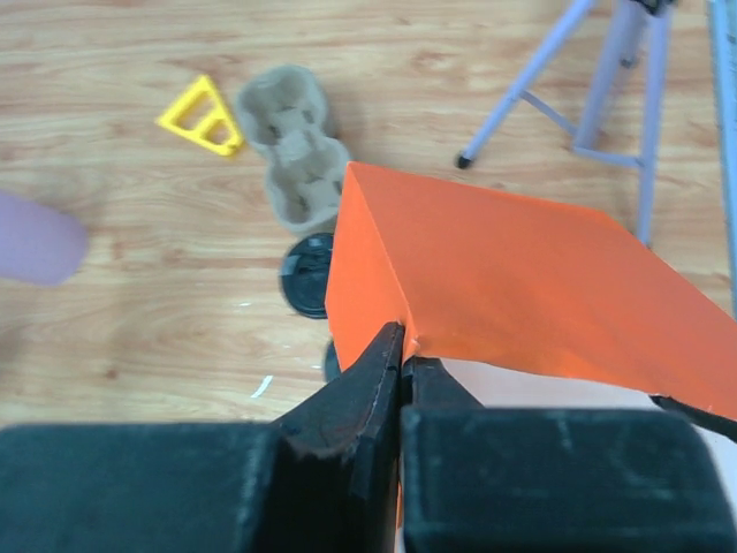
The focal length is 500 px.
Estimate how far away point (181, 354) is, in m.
0.628
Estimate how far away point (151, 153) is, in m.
0.697
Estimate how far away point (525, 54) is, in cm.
65.1
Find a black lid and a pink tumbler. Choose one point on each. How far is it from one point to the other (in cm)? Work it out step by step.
Black lid: pixel (305, 267), depth ≈ 50.2 cm
Pink tumbler: pixel (10, 239), depth ≈ 57.7 cm
Gap across the image ≈ 36.9 cm
Depth gap = 57.7 - 50.2 = 7.5 cm
Distance = √(gap across the image² + depth gap²) = √(36.9² + 7.5²) = 37.7 cm
